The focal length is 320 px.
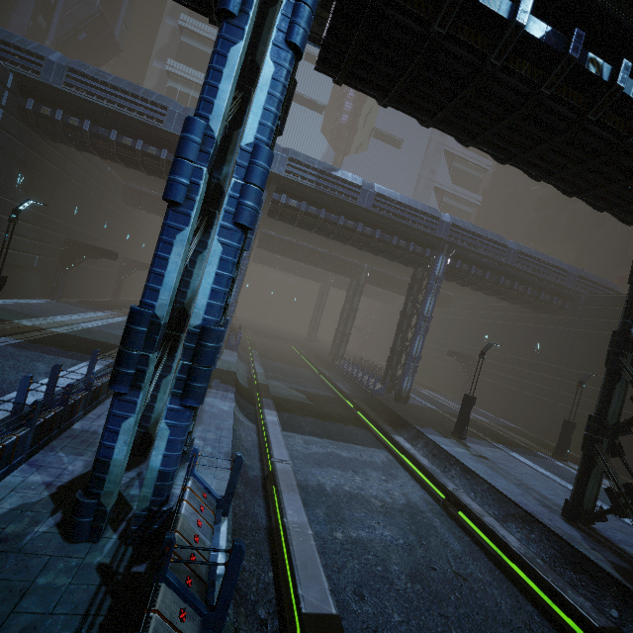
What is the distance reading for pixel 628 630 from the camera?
7.34 m

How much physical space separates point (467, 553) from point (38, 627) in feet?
32.8

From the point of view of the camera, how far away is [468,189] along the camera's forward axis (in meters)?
52.0

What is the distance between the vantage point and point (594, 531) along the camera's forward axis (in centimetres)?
1055

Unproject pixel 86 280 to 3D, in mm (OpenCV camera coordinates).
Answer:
(-21558, -3384, 29672)

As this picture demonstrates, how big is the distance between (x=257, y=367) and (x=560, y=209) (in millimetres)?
46099

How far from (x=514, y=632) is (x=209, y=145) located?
449 inches

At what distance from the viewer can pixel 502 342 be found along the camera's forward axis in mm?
31703

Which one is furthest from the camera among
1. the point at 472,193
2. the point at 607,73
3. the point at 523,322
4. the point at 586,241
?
the point at 472,193

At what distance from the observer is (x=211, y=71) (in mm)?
4848

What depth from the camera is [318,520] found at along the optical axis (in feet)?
28.8

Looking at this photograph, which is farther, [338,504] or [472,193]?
[472,193]

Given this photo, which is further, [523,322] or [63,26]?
[63,26]

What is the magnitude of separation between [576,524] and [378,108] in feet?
175

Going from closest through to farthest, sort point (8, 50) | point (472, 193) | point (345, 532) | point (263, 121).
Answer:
point (263, 121), point (345, 532), point (8, 50), point (472, 193)

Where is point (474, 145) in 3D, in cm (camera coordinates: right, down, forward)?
(437, -473, 877)

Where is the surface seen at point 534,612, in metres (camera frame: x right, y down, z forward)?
(5.26, 7.15, 7.64)

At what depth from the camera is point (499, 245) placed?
77.0 feet

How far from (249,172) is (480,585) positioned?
10937 mm

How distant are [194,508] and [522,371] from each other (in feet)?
102

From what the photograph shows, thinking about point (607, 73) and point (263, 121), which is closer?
point (263, 121)

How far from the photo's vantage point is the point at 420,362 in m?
43.5

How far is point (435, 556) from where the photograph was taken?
8680 mm
